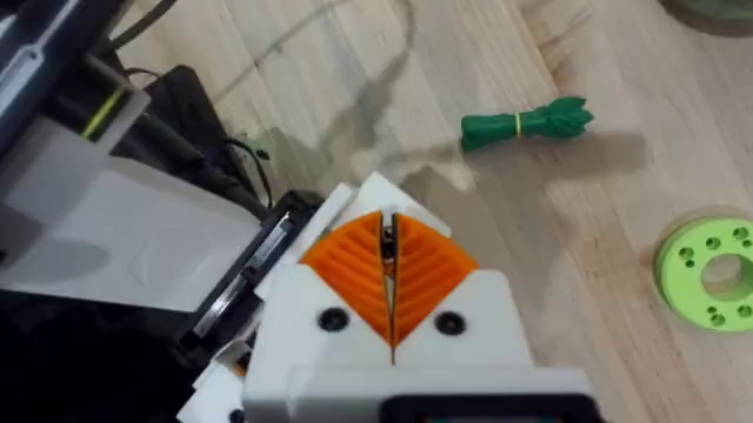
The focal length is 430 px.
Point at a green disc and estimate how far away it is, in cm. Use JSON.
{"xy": [708, 273], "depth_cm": 34.4}
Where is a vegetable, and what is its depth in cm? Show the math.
Position in the image: (524, 122)
Opposite edges: (461, 135), (591, 113)
Span in the image = √((591 − 461)² + (135 − 113)²) = 132 px
Real span ≈ 9.8 cm
Distance from the camera = focal length × real span ÷ span in the image = 430 × 9.8 ÷ 132 = 31.9 cm
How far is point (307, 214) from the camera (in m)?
0.213
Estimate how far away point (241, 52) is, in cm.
40.9
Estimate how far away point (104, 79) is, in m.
0.126
